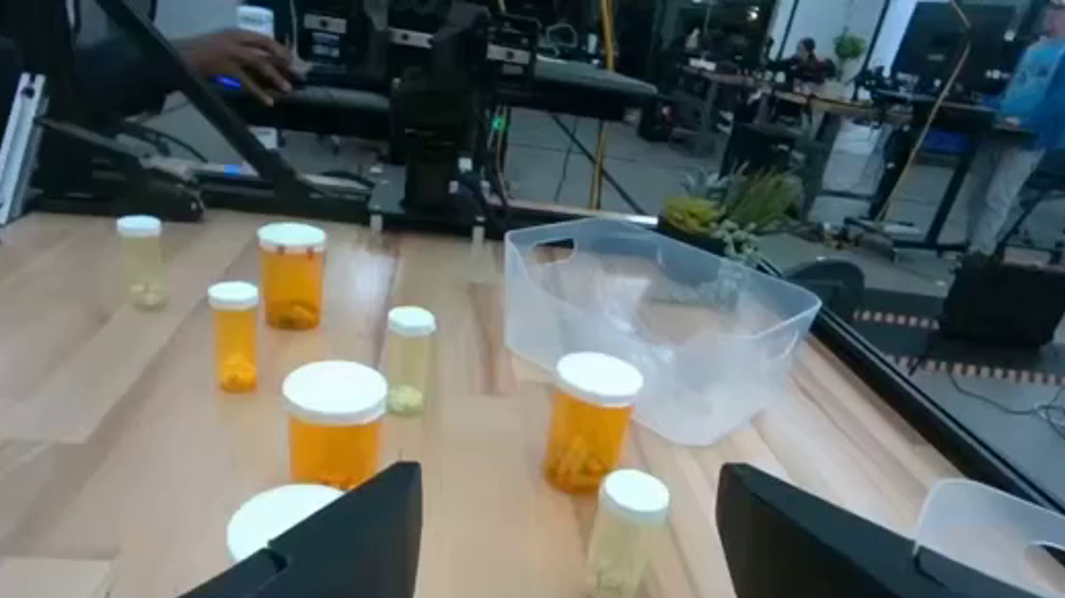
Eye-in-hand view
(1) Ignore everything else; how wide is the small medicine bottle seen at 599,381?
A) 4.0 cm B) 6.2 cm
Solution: A)
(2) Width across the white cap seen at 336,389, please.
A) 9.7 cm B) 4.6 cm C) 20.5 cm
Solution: B)
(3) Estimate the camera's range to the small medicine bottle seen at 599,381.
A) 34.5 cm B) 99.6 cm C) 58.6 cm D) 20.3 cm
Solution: A)
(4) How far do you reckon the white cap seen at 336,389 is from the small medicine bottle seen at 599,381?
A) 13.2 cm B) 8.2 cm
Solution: A)
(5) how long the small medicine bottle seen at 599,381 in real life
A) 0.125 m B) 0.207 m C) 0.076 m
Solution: C)
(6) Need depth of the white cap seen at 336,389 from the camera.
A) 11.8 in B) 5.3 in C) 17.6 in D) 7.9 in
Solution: A)
